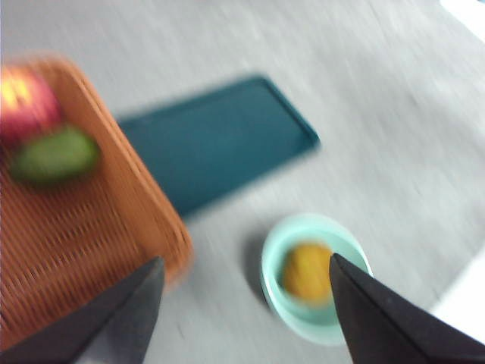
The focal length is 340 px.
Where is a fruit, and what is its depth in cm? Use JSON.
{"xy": [61, 155], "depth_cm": 33.0}
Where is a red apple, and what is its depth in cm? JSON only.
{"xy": [31, 110], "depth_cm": 32.8}
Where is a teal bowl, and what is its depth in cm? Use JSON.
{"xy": [315, 324], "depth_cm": 36.0}
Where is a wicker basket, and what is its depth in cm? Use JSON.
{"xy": [73, 238], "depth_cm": 34.1}
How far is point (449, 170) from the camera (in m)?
0.56
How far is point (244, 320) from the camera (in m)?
0.36
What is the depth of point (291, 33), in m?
0.62
